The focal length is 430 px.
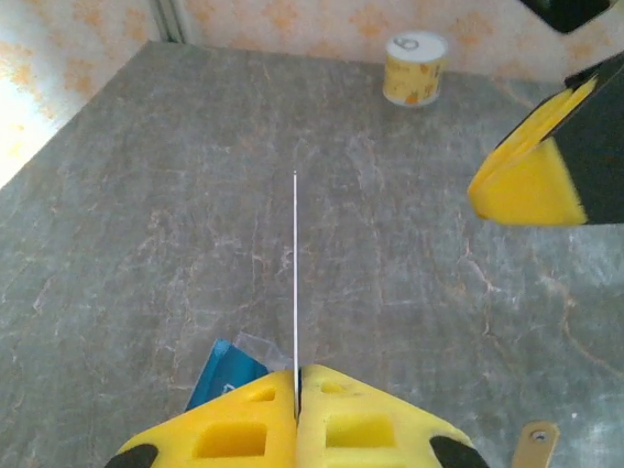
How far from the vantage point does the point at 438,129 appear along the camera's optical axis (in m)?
0.526

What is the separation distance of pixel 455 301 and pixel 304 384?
331mm

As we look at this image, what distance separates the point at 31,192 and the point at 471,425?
0.525 metres

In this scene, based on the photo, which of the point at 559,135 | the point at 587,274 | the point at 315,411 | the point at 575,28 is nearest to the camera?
the point at 315,411

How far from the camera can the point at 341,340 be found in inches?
14.56

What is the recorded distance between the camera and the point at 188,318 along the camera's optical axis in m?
0.391

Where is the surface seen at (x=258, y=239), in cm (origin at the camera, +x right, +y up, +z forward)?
(-5.5, -0.6, 44.0)

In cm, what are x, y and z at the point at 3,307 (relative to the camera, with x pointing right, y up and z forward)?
(-29.9, -7.2, 40.9)

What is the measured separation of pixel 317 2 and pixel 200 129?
26.6 centimetres

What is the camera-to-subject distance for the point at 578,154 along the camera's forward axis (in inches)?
6.12

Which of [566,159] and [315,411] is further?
[566,159]

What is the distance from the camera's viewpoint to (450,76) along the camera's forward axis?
0.590 meters

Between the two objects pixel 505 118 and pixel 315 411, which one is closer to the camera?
pixel 315 411

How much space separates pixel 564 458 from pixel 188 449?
1.108 ft

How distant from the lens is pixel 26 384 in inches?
14.20

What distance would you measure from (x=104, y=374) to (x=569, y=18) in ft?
1.306

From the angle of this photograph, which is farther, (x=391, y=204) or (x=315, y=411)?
(x=391, y=204)

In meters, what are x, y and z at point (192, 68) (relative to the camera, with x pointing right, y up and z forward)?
(-0.181, 0.250, 0.646)

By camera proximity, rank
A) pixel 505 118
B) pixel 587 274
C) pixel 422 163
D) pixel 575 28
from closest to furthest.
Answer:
pixel 575 28 < pixel 587 274 < pixel 422 163 < pixel 505 118

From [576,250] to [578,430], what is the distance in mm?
166

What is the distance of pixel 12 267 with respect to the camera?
439mm

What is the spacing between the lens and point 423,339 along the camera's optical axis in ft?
1.200

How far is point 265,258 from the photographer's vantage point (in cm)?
42.6
